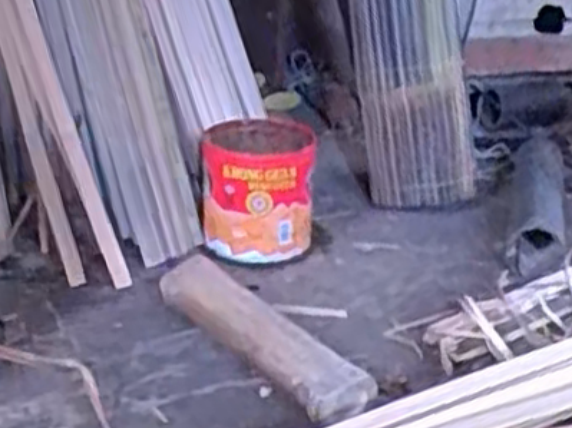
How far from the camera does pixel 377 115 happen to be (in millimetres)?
1465

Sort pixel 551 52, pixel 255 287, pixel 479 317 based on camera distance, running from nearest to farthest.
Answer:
pixel 479 317 < pixel 255 287 < pixel 551 52

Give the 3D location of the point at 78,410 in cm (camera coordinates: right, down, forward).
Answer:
(-21.2, 20.0, 100.6)

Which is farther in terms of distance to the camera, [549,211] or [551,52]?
[551,52]

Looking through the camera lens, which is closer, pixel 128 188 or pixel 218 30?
pixel 128 188

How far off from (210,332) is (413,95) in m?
0.504

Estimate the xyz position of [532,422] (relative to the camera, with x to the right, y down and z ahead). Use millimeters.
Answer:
(233, 198, 945)

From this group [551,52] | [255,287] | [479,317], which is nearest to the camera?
[479,317]

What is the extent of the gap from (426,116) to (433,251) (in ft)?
0.736

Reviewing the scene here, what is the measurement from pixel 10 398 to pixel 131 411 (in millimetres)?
130

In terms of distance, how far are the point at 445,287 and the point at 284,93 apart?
0.860 m

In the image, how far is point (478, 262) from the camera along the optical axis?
1264 mm

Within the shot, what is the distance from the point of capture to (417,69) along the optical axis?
4.680ft

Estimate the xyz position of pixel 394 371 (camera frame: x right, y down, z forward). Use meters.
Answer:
(0.122, 0.177, 1.118)

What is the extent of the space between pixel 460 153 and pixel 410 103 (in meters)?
0.102

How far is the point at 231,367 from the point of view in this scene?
3.547 ft

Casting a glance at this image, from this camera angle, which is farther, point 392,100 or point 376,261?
point 392,100

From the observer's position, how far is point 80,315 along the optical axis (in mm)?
1260

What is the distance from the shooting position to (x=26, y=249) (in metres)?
1.407

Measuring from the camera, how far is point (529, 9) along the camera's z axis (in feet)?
5.712

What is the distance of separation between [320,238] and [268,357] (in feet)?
1.440

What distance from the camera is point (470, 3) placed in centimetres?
163.0

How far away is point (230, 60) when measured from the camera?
80.07 inches
